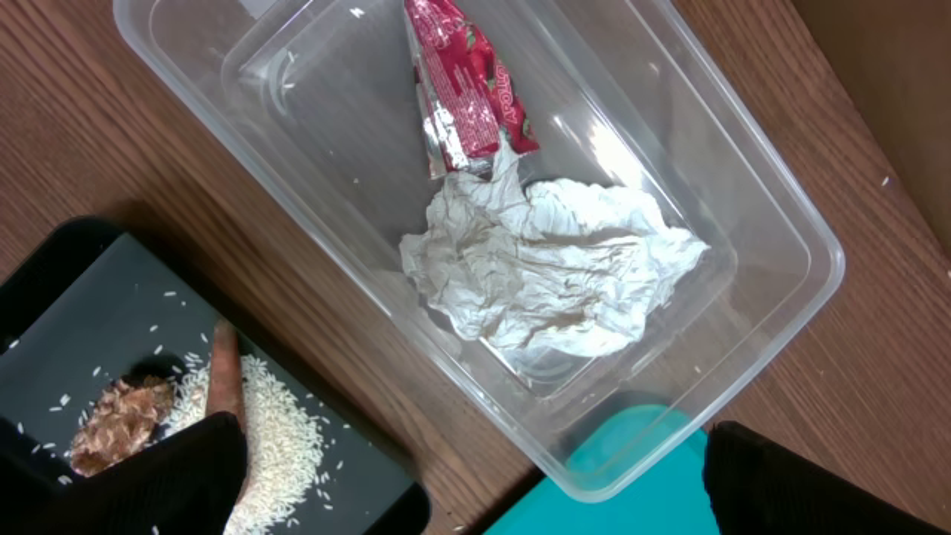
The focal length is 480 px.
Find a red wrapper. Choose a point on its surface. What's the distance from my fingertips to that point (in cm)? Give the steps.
Where the fingertips would meet: at (473, 440), depth ≈ 9.5 cm
Red wrapper: at (473, 110), depth ≈ 27.2 cm
Ahead = object depth − fingertip depth = 27.2 − 9.5 = 17.7 cm
Right of the fingertips ≈ -0.2 cm
Down from the fingertips ≈ -12.3 cm
Total distance = √(ahead² + right² + down²) = √(17.7² + (-0.2)² + (-12.3)²) = 21.6 cm
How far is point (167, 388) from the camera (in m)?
0.298
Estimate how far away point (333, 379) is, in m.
0.322
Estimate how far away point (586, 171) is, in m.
0.321
